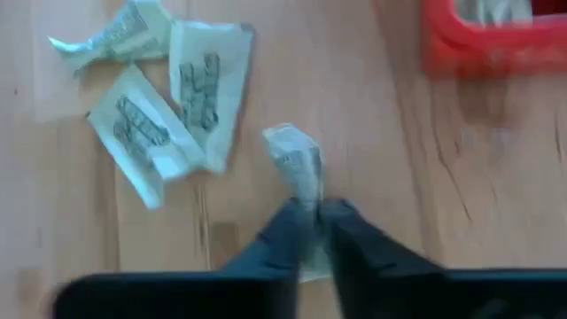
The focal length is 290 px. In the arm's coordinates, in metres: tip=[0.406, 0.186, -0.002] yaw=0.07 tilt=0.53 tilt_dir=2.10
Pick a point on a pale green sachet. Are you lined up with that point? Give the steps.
Pale green sachet: pixel (211, 48)
Where the gripper would land: (316, 208)
Error right in the image ≈ -0.043 m
Error up in the image ≈ 0.067 m
Image right, in the arm's axes = (cos(yaw), sin(yaw)) = (cos(0.07), sin(0.07)) = (0.998, 0.070)
Image up, in the arm's axes = (-sin(yaw), cos(yaw)) = (-0.070, 0.998)
Move = error right × image right + error up × image up = -0.043 × (0.998, 0.070) + 0.067 × (-0.070, 0.998) = (-0.048, 0.064) m
Target = tip + move = (0.406, 0.186) + (-0.048, 0.064) = (0.358, 0.250) m
Distance to move = √((-0.048)² + 0.064²) = 0.080 m
Lined up (within 0.02 m)? 0.080 ≥ 0.02, so no
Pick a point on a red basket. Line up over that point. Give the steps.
Red basket: pixel (471, 50)
Where the gripper would land: (316, 208)
Error right in the image ≈ 0.055 m
Error up in the image ≈ 0.054 m
Image right, in the arm's axes = (cos(yaw), sin(yaw)) = (cos(0.07), sin(0.07)) = (0.998, 0.070)
Image up, in the arm's axes = (-sin(yaw), cos(yaw)) = (-0.070, 0.998)
Move = error right × image right + error up × image up = 0.055 × (0.998, 0.070) + 0.054 × (-0.070, 0.998) = (0.051, 0.058) m
Target = tip + move = (0.406, 0.186) + (0.051, 0.058) = (0.457, 0.244) m
Distance to move = √(0.051² + 0.058²) = 0.077 m
Lined up to begin with (within 0.02 m)? 0.077 ≥ 0.02, so no
